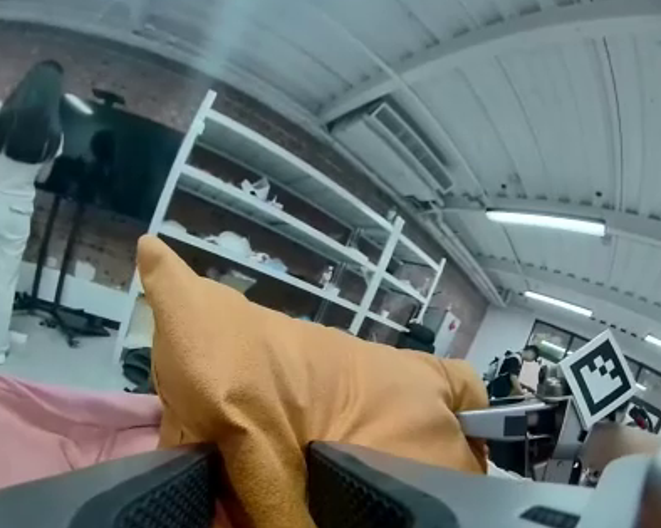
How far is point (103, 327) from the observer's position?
153.9 centimetres

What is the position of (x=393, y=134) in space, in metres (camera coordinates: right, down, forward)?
(0.605, -1.188, 2.348)

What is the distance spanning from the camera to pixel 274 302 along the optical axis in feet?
8.47

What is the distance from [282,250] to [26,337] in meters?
2.34

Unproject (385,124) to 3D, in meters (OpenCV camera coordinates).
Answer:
(0.522, -1.251, 2.278)

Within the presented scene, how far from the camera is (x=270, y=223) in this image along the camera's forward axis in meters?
2.35

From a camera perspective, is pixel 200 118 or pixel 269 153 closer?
pixel 200 118

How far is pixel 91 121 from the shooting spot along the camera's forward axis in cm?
115.9

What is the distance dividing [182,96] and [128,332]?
2.10 m

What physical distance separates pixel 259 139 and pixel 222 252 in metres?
0.85

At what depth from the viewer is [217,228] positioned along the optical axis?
2164mm

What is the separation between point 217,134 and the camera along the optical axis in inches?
69.24

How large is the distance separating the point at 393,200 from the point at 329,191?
5.004 feet

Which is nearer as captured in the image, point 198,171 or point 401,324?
point 198,171

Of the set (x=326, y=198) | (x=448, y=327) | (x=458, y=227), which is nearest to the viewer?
(x=326, y=198)

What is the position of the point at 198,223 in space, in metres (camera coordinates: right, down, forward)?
(-1.137, -0.399, 2.059)

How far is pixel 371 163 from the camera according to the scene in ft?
9.61

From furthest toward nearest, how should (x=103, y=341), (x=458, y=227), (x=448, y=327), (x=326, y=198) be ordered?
(x=458, y=227)
(x=448, y=327)
(x=326, y=198)
(x=103, y=341)

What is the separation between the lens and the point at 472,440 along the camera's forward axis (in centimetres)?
20.7

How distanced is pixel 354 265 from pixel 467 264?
277.4cm

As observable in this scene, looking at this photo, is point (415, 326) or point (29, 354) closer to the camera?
point (29, 354)

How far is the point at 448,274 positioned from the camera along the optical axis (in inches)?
182.59

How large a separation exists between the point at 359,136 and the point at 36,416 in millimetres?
2860
